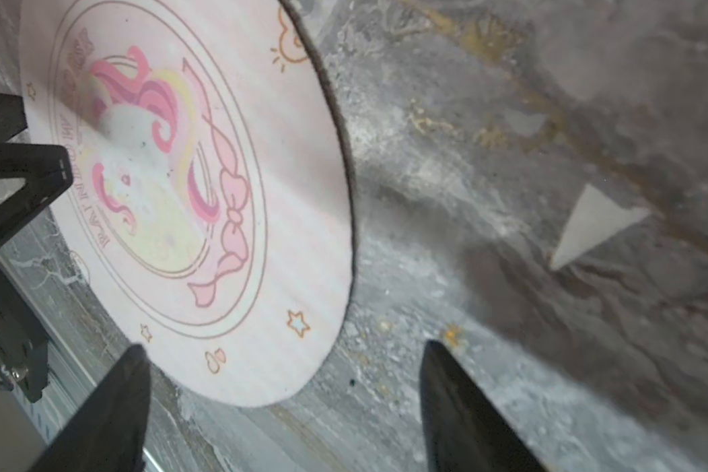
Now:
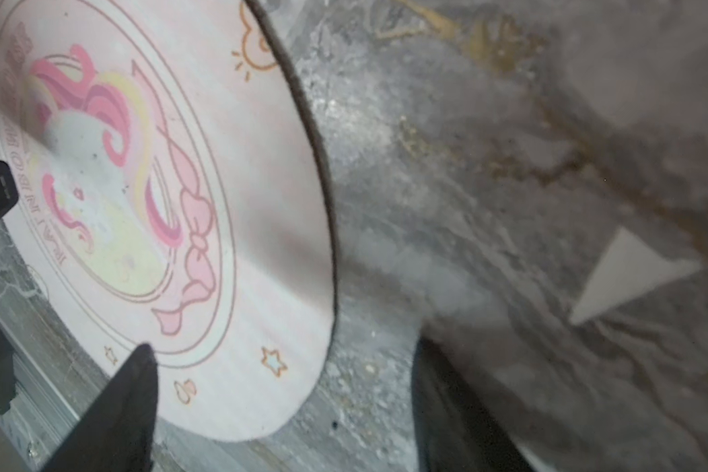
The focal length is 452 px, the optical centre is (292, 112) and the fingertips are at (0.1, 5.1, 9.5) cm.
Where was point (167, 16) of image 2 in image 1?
[215, 20]
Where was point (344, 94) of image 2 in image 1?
[365, 82]
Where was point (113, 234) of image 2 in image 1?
[156, 215]
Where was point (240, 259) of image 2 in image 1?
[271, 229]
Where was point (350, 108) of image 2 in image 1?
[369, 94]
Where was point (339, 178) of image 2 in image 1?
[359, 154]
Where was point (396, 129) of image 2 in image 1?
[407, 110]
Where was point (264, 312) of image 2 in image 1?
[291, 277]
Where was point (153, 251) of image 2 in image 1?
[192, 228]
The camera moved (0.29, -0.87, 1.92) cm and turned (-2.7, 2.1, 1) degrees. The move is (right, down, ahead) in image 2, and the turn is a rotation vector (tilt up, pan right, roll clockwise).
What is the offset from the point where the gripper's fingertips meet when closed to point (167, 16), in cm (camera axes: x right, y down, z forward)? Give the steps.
Same point in image 1: (215, 20)
Lens distortion: small
With the camera's turn undone = (215, 20) rotated by (2.7, -2.1, -1) degrees = (195, -2)
Disparity in x = 195 − 167 = 28 px
Pixels from centre = 195 − 292 = -97 px
Depth = (focal length × move right − pixels from centre × move ahead) / disparity = (452 × 0.29 − (-97) × 1.92) / 28 = (131.08 − (-186.24)) / 28 = 317.32 / 28 = 11.3 cm
Right of the camera ≈ -3.1 cm
Down from the camera ≈ -2.2 cm
Offset = (right, down, depth) − fingertips = (-3.1, -2.2, 11.3) − (0.1, 5.1, 9.5) = (-3.2, -7.3, 1.8) cm
Is that point where the fingertips would close? no
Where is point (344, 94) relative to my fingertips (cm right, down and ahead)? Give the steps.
Same point in image 1: (365, 82)
Lens distortion: small
With the camera's turn undone = (365, 82) rotated by (2.7, -2.1, -1) degrees = (348, 60)
Disparity in y = 60 − 94 = -34 px
Pixels from centre = 60 − 112 = -52 px
Depth = (focal length × move down − pixels from centre × move ahead) / disparity = (452 × (-0.87) − (-52) × 1.92) / (-34) = (-393.24 − (-99.84)) / (-34) = -293.4 / (-34) = 8.6 cm
Right of the camera = (x − centre x) × depth / focal length = (344 − 292) × 8.6 / 452 = 1.0 cm
Down from the camera = (y − centre y) × depth / focal length = (94 − 112) × 8.6 / 452 = -0.3 cm
Offset = (right, down, depth) − fingertips = (1.0, -0.3, 8.6) − (0.1, 5.1, 9.5) = (0.9, -5.4, -0.9) cm
Is that point where the fingertips would close? no
